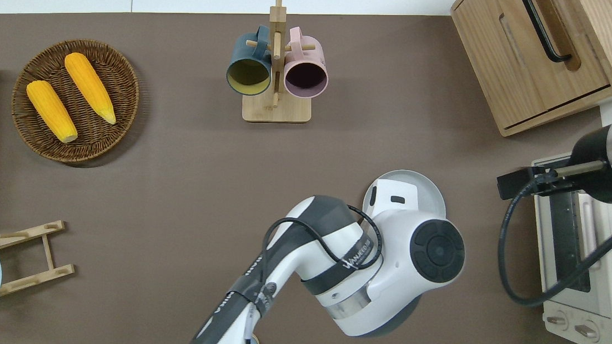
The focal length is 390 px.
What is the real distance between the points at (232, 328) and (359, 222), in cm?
30.5
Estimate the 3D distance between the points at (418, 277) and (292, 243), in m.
0.139
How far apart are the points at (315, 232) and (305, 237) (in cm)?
1.3
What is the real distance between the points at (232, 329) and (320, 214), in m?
0.150
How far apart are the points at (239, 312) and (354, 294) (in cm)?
13.0
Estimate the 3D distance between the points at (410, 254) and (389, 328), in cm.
9.7
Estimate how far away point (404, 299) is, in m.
0.423
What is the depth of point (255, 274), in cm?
40.9
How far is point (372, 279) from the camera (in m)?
0.432
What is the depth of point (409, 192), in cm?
57.3
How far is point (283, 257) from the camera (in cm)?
42.2
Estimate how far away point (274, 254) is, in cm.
42.1
